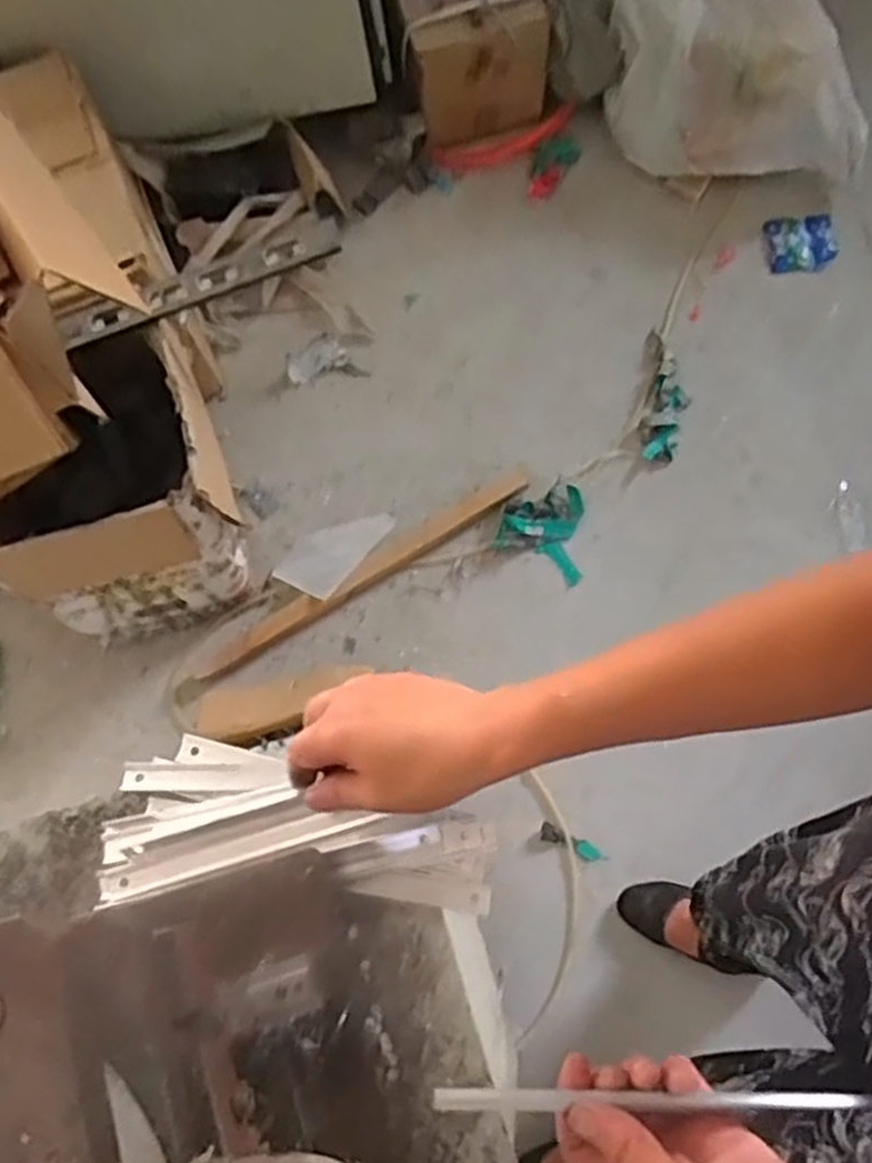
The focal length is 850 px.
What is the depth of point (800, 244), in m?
1.563
